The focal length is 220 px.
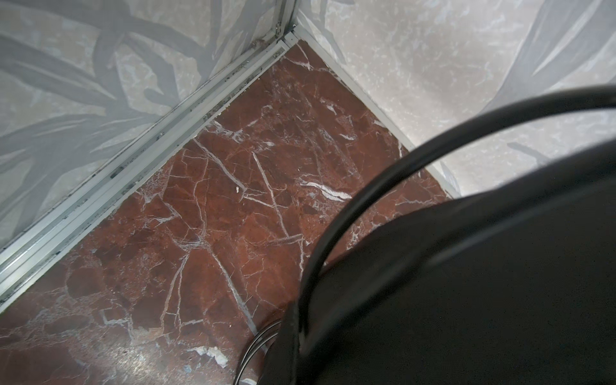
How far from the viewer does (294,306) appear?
0.296 feet

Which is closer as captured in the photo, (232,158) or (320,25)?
(232,158)

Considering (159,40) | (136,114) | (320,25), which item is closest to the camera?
(159,40)

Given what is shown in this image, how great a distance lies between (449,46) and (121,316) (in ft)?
1.876

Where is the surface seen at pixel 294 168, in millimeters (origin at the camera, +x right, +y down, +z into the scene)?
(-22, -38, 374)

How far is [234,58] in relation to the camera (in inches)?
16.58

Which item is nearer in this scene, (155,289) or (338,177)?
(155,289)

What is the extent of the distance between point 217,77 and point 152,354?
1.352 feet

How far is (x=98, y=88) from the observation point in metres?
0.247

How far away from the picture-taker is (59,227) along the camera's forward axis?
0.923 feet

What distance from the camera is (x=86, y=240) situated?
0.272 meters

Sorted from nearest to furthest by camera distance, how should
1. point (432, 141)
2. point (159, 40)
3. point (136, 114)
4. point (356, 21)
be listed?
point (432, 141) → point (159, 40) → point (136, 114) → point (356, 21)

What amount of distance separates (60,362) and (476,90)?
654mm

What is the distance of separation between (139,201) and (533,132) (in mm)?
597

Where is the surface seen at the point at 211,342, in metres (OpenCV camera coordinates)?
(-0.130, 0.192, 0.294)

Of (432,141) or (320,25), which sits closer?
(432,141)

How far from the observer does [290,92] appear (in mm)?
397

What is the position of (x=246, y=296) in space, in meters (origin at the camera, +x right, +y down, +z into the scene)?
(-0.089, 0.144, 0.317)

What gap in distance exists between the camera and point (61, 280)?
0.258 meters

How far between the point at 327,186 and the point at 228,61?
0.293 metres

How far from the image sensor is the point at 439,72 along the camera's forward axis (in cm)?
36.0

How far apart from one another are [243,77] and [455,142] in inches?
15.76

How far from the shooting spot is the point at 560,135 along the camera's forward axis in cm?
32.3
